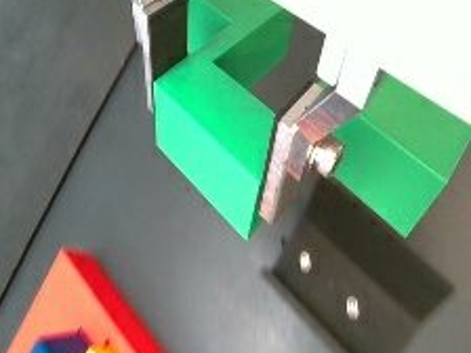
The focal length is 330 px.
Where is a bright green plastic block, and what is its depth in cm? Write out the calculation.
Position in the image: (211, 125)
Edge pixels: (154, 87), (268, 107)
Apparent size = sqrt((268 - 154)^2 + (107 - 87)^2) = 116 px
Physical size: about 5.4 cm
Distance from the camera = focal length * physical size / apparent size = 330 * 5.4 / 116 = 15.4 cm
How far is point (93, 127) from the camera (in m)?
0.445
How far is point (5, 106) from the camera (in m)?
0.400
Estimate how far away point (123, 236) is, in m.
0.403
